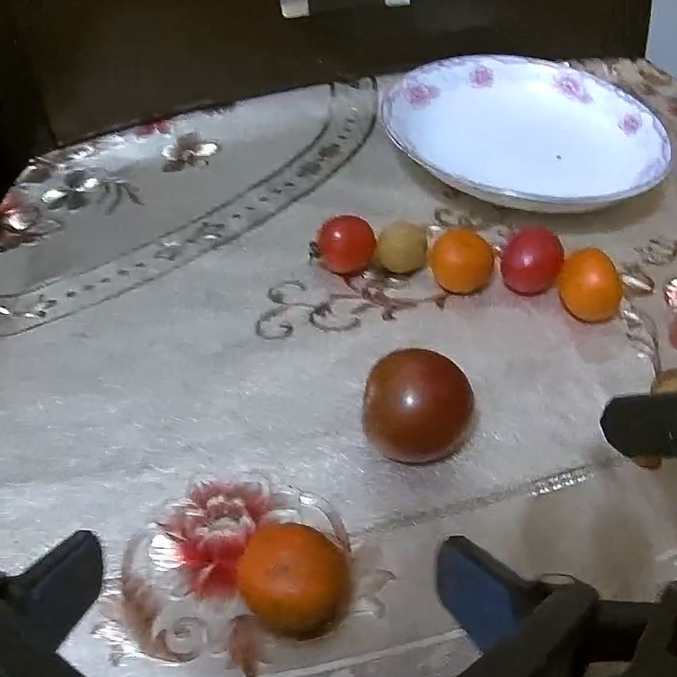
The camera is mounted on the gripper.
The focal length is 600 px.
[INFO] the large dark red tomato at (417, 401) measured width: 4 cm
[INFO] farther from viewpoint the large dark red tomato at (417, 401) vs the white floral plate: the white floral plate
